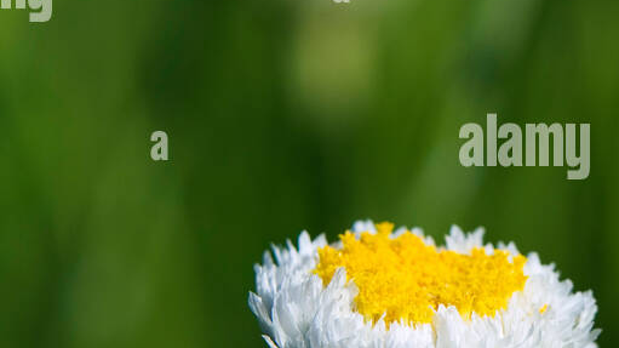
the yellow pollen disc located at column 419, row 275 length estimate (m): 0.015
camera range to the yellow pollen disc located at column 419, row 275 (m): 0.179
